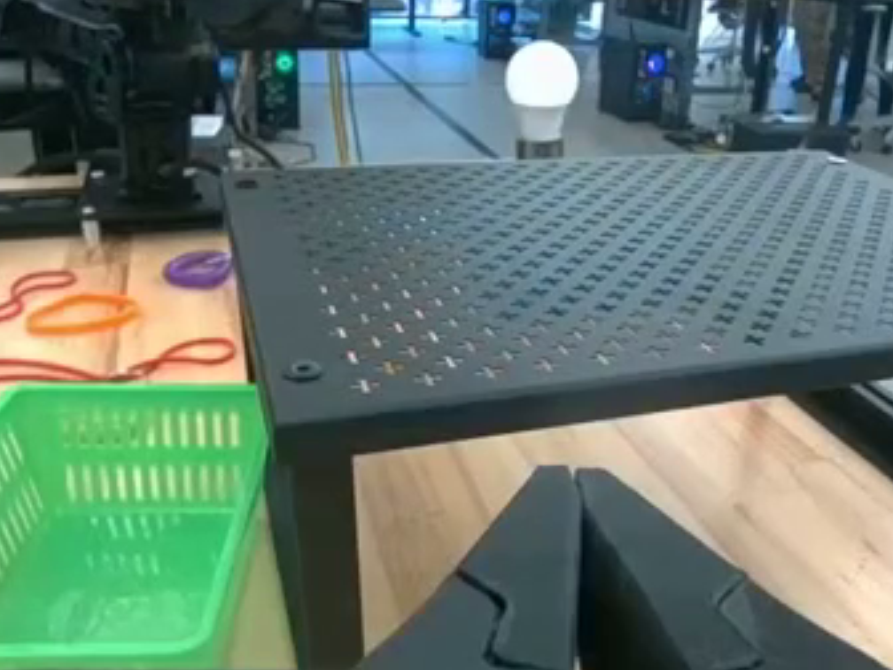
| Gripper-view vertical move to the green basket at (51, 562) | Down. |
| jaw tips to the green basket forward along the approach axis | 7.7 in. |
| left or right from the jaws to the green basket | Left. |
